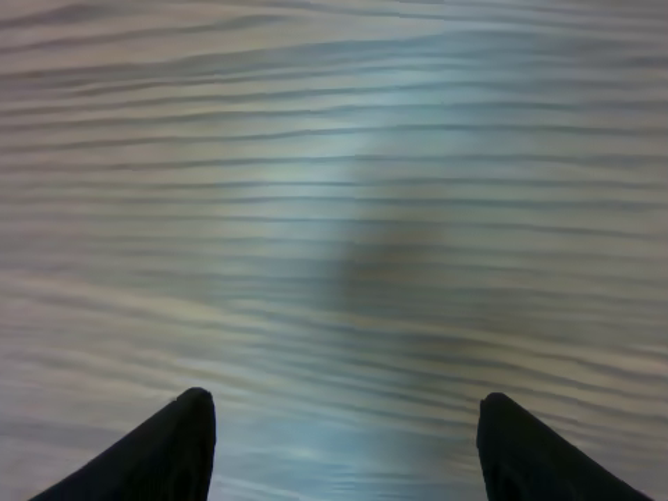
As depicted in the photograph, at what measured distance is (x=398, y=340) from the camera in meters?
0.194

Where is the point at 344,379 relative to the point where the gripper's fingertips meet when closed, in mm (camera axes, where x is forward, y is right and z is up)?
(105, 1, -22)

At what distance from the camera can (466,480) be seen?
200mm

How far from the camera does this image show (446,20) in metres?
0.172

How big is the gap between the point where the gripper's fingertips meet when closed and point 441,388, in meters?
0.112

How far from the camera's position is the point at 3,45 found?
0.196 metres

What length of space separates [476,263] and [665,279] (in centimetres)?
7.6

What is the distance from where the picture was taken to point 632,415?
0.611 feet

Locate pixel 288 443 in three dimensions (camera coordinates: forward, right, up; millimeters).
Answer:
(208, -21, -89)

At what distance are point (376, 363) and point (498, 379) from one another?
53mm

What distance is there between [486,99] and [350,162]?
59mm

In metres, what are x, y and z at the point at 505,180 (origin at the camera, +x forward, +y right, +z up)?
(0.178, 0.069, 0.028)

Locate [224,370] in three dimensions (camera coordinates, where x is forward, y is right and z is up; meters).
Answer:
(0.206, -0.049, -0.054)

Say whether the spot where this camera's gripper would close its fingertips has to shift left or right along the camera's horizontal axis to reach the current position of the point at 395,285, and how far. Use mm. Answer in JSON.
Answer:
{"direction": "right", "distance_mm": 23}

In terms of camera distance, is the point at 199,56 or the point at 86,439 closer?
the point at 199,56

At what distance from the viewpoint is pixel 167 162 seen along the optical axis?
0.195 m

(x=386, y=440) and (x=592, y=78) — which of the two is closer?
(x=592, y=78)

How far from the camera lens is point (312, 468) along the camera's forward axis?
209mm

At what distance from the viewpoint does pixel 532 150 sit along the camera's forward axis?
17.5 cm

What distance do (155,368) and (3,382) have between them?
0.078 metres

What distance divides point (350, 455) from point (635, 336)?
133mm

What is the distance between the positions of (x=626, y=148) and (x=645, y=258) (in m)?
0.045

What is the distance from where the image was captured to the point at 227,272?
0.199m

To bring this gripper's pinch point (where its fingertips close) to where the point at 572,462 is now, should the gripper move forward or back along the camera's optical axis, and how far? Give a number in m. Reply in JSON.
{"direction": "back", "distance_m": 0.033}
